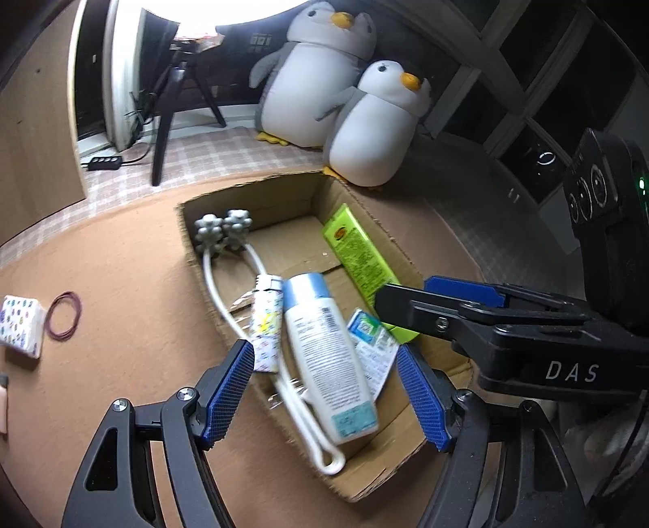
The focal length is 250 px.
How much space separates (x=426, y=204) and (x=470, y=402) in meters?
0.479

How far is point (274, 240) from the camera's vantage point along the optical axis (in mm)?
292

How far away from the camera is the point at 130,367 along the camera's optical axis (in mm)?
170

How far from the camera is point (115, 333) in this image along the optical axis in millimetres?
177

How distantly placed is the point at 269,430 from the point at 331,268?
19.0 centimetres

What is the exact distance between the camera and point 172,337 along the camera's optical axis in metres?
0.201

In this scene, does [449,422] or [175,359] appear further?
[175,359]

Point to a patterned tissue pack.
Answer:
(20, 325)

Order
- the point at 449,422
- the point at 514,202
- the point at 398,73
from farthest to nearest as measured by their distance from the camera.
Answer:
the point at 514,202 → the point at 398,73 → the point at 449,422

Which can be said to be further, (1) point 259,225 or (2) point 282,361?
(1) point 259,225

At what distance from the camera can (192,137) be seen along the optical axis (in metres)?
0.360

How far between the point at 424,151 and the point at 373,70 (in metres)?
0.468

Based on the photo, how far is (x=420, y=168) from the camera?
57.0cm

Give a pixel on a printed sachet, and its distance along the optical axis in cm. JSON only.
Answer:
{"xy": [371, 337], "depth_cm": 25.6}

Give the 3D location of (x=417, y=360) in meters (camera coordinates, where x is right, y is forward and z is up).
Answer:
(0.037, 0.091, -0.033)

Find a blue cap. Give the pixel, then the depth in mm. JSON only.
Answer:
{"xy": [308, 289], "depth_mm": 234}

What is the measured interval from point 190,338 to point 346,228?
208mm

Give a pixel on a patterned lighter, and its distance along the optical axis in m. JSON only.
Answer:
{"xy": [266, 321], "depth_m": 0.210}

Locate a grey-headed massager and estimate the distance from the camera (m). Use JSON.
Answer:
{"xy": [223, 234], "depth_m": 0.236}

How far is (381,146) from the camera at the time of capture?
0.347m

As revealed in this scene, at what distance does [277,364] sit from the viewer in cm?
19.8

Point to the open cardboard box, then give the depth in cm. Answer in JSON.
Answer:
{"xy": [284, 191], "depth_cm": 27.8}

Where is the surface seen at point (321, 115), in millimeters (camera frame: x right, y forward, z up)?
(-5, 350, 263)
